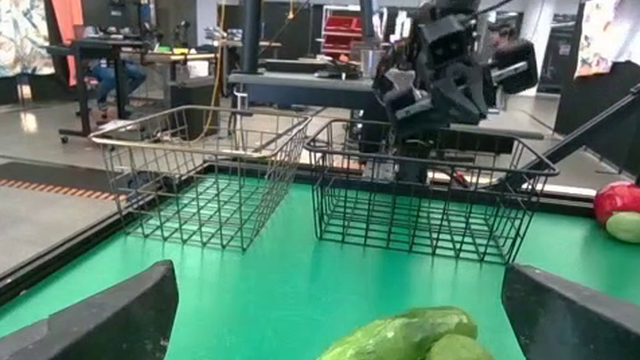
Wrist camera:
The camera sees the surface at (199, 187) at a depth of 0.72 meters.
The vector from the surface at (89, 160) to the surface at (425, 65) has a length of 3.95 meters.
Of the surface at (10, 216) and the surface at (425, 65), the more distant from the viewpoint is the surface at (10, 216).
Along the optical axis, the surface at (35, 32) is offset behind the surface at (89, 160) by 1.44 meters.
